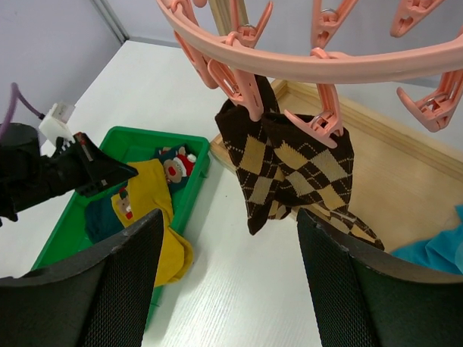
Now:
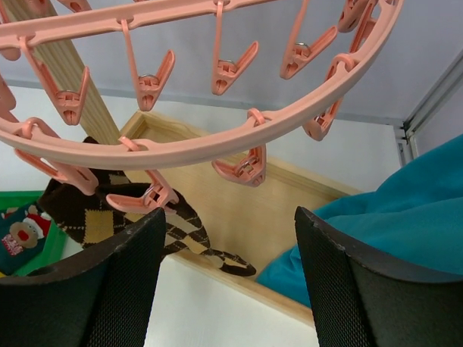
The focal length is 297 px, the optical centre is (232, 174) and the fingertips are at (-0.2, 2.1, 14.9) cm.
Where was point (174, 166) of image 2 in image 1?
[357, 83]
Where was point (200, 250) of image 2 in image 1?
[335, 206]
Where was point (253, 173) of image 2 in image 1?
[439, 111]
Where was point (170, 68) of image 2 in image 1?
[354, 1]
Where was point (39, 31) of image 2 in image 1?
out of view
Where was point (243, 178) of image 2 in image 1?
[426, 115]
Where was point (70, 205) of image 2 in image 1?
[238, 126]
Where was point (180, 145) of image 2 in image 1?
[377, 56]
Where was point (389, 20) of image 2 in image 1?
out of view
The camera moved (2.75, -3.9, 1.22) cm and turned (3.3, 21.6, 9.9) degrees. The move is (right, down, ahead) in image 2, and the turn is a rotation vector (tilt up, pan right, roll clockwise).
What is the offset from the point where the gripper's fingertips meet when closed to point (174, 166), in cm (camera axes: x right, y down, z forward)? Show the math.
In image 1: (357, 83)
Lens distortion: small
With the camera's turn undone = (357, 83) rotated by (-3.3, -21.6, -9.9) degrees = (224, 98)
Shift in y = 98 - 166 = -68 px
Pixels from centre = 98 - 174 = -76 px
Depth = (focal length × move down - pixels from centre × move ahead) / shift = (297 × (-3.9) - (-76) × 1.22) / (-68) = (-1158.3 - (-92.72)) / (-68) = -1065.58 / (-68) = 15.7 cm
Right of the camera = (x - centre x) × depth / focal length = (174 - 232) × 15.7 / 297 = -3.1 cm
Down from the camera = (y - centre y) × depth / focal length = (166 - 174) × 15.7 / 297 = -0.4 cm
From the fingertips = (right, down, depth) - fingertips = (-3.1, -0.4, 15.7) - (-0.2, 2.1, 14.9) = (-2.9, -2.5, 0.8) cm
Would closing now pinch that exact spot? no
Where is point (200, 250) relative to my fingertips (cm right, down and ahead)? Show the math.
In image 1: (335, 206)
Lens distortion: small
With the camera's turn undone = (335, 206) rotated by (-3.3, -21.6, -9.9) degrees = (225, 213)
Shift in y = 213 - 250 = -37 px
Pixels from centre = 213 - 174 = 39 px
Depth = (focal length × move down - pixels from centre × move ahead) / shift = (297 × (-3.9) - 39 × 1.22) / (-37) = (-1158.3 - 47.58) / (-37) = -1205.88 / (-37) = 32.6 cm
Right of the camera = (x - centre x) × depth / focal length = (200 - 232) × 32.6 / 297 = -3.5 cm
Down from the camera = (y - centre y) × depth / focal length = (250 - 174) × 32.6 / 297 = 8.3 cm
From the fingertips = (right, down, depth) - fingertips = (-3.5, 8.3, 32.6) - (-0.2, 2.1, 14.9) = (-3.3, 6.2, 17.7) cm
Would closing now pinch that exact spot? no
